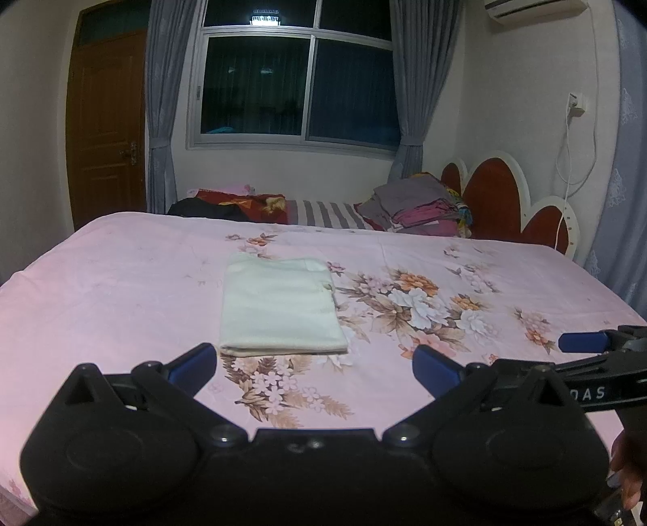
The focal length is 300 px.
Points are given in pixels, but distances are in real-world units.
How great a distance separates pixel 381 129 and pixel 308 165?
0.648 metres

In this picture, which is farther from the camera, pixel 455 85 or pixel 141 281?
pixel 455 85

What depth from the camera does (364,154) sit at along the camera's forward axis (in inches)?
84.83

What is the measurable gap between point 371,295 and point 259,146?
185.3 centimetres

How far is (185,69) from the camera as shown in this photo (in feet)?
5.509

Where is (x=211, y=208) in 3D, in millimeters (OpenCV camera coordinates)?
(-527, -314, 1389)

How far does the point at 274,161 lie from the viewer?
210.5cm

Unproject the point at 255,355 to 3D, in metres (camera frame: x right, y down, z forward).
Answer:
(-0.081, 0.107, 0.371)

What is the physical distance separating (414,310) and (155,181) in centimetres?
203.6

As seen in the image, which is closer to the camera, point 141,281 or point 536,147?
point 141,281

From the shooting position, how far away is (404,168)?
2150mm

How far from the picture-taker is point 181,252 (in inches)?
25.23

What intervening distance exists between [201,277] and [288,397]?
0.343 meters

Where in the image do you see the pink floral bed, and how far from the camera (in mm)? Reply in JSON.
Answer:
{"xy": [121, 291], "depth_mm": 472}

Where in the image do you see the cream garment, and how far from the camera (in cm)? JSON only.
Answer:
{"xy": [279, 308], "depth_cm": 44.0}

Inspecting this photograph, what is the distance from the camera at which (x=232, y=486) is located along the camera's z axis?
0.142 feet

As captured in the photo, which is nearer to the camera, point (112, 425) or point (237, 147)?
point (112, 425)

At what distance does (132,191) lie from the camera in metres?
1.954

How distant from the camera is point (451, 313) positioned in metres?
0.541
